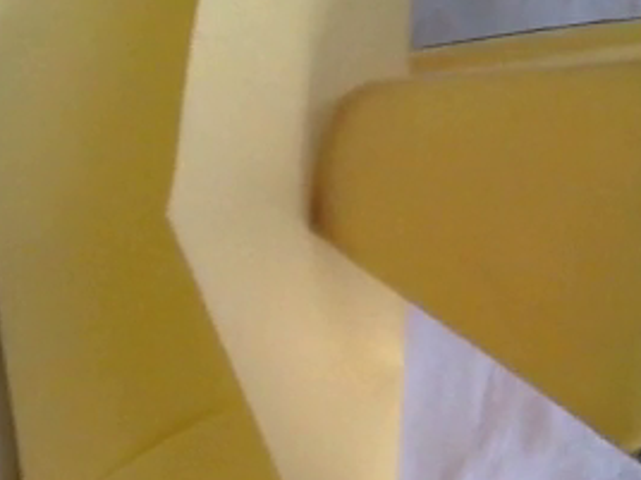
Distance of the paper @ (120, 106) from the lens? I need it in millimetres.

86 mm

Between the point at (515, 388) and the paper @ (120, 106), how far is it? I need it in millimetres.

168 mm

What is the direct line distance between the point at (520, 99) and the point at (292, 163)? I need it in millimetres.

24 mm

How far does the camera sit from the point at (515, 388)? I need it in millimetres.

232 mm

How far apart, point to point, are the point at (489, 464) and the point at (422, 366)? I need it in millimetres.

55 mm

